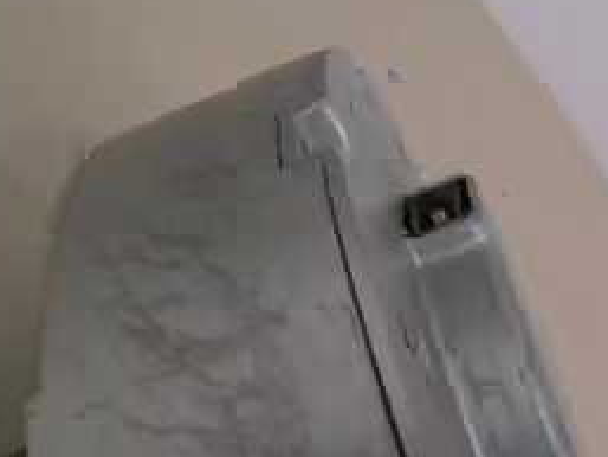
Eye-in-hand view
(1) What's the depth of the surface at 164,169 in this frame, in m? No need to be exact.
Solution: It's 0.09 m away.
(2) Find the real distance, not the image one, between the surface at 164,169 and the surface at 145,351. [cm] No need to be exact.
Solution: approx 2 cm
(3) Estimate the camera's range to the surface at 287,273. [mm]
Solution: The surface at 287,273 sits about 75 mm away.
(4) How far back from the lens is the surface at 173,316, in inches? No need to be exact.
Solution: That's 3 in.
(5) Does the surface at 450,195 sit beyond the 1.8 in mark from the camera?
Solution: Yes.
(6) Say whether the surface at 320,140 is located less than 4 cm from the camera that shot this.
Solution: No.
